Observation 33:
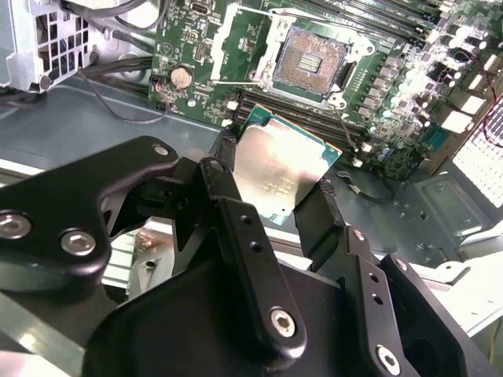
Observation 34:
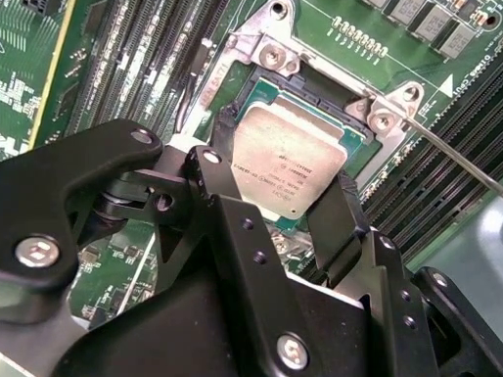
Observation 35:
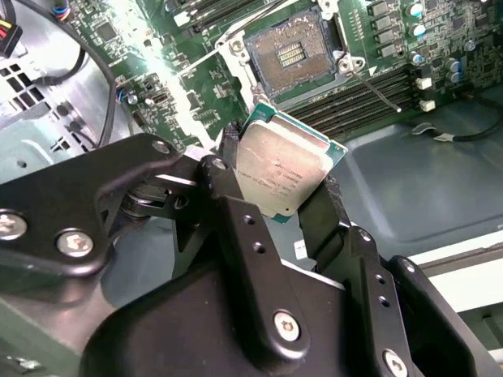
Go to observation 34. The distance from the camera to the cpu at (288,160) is 14.5 cm.
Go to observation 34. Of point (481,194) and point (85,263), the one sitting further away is point (85,263).
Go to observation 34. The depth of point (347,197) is 13.8 cm.
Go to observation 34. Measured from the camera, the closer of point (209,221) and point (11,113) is point (209,221).
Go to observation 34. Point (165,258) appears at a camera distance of 11.1 cm.
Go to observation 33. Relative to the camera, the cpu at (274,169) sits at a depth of 15.0 cm.
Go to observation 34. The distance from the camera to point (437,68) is 13.3 cm.
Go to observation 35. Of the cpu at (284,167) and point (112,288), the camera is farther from point (112,288).
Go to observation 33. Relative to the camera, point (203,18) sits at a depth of 27.4 cm.
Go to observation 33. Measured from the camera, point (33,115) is 25.9 cm away.
